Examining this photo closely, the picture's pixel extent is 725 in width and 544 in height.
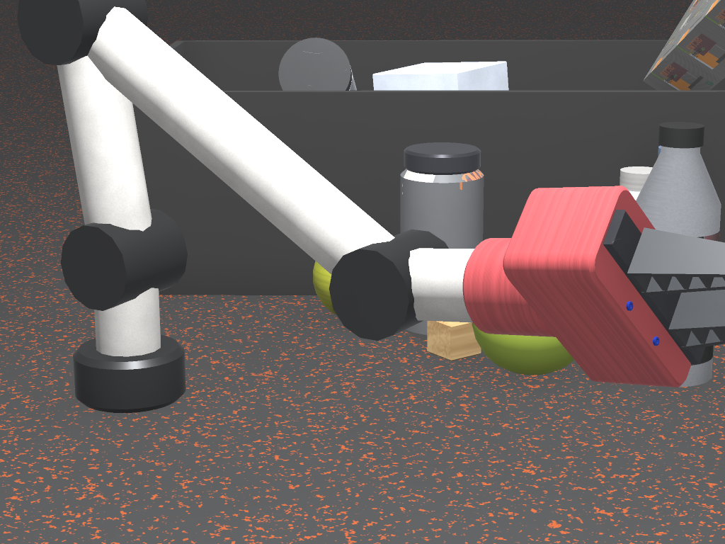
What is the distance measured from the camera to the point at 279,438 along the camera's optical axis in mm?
953

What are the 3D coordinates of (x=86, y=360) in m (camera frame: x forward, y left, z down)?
(0.998, 0.180, 0.058)

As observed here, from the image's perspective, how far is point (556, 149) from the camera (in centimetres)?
123.9

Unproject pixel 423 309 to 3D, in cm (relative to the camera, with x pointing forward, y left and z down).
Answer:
(90.3, -3.6, 2.2)

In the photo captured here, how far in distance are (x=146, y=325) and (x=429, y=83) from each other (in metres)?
0.478

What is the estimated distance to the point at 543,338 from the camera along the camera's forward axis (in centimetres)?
103.1

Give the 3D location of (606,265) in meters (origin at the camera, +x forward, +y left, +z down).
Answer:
(0.783, -0.125, -0.003)

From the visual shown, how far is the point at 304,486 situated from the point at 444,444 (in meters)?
0.107

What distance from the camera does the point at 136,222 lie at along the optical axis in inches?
38.85

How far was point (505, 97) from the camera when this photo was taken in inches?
48.40

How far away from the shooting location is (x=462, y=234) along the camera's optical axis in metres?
1.126

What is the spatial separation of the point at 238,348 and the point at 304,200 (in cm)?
23.5

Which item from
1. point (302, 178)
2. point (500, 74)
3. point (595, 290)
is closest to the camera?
point (595, 290)

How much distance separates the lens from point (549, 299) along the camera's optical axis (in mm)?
812

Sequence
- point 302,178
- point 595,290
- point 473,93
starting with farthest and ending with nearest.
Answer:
point 473,93
point 302,178
point 595,290

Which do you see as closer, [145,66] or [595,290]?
[595,290]

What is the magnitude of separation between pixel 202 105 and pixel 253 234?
0.330 metres

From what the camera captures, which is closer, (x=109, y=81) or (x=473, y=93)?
(x=109, y=81)

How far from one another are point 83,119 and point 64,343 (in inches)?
9.34

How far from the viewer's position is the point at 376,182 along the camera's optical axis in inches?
49.23

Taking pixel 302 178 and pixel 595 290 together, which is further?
pixel 302 178

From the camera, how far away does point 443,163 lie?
1112 mm

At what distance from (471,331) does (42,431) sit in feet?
1.045
